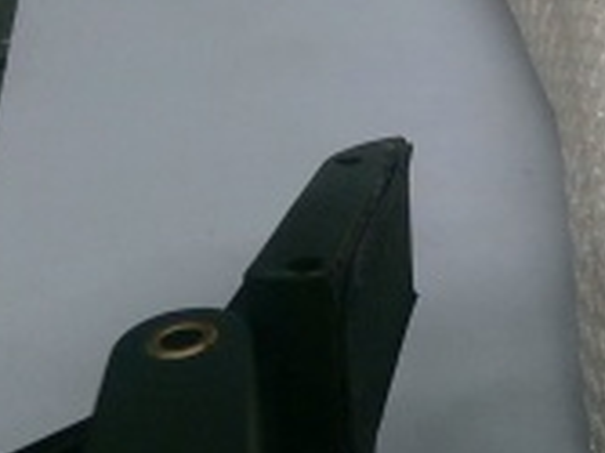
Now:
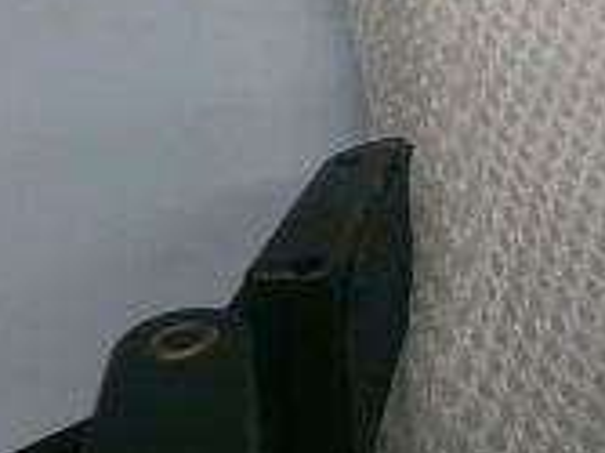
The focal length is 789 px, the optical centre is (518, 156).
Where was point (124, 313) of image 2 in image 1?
hidden
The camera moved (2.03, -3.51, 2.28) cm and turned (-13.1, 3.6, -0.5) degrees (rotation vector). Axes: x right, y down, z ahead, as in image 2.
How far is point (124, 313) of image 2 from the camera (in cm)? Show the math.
Same point in image 1: hidden, so can't triangulate
Depth by eye ≈ 11.2 cm
